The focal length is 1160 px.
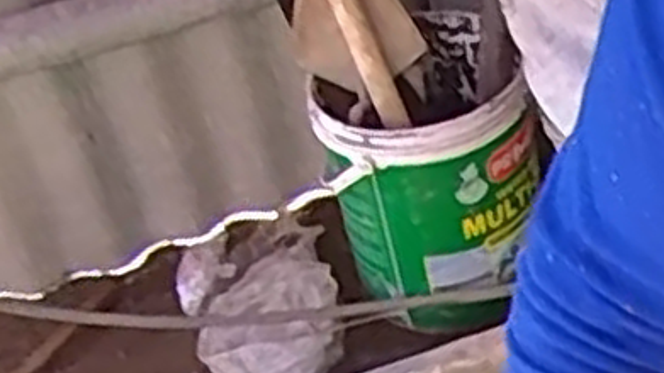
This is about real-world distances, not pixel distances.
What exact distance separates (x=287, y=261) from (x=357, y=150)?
0.445 ft

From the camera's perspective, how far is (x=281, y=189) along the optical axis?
1.080m

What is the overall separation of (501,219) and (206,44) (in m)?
0.268

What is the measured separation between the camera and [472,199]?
2.792 feet

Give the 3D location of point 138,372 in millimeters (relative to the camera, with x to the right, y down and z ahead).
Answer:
(-152, 147, 936)

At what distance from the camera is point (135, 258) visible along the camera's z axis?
1049 millimetres

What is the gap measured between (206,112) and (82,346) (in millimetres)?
213

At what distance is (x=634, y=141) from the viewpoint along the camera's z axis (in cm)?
30.2

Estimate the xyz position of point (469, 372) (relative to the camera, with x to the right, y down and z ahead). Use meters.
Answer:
(0.096, 0.130, 0.809)

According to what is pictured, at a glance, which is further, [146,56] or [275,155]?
[275,155]

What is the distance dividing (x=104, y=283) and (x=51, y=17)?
0.291 m

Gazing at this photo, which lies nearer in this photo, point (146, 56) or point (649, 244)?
point (649, 244)

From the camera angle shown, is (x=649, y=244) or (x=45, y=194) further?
(x=45, y=194)

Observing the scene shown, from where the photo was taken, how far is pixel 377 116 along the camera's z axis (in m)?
0.858

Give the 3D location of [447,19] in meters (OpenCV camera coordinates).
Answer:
(0.094, -0.136, 0.937)

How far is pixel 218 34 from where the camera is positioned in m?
0.913

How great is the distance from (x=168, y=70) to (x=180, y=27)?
46mm

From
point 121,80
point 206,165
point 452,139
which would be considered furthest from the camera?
point 206,165

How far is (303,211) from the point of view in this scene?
1058 millimetres

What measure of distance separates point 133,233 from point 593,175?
2.447 feet

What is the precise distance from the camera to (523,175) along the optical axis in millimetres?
878

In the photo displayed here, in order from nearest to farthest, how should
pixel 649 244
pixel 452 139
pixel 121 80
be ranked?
pixel 649 244
pixel 452 139
pixel 121 80

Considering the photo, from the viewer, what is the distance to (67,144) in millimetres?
931
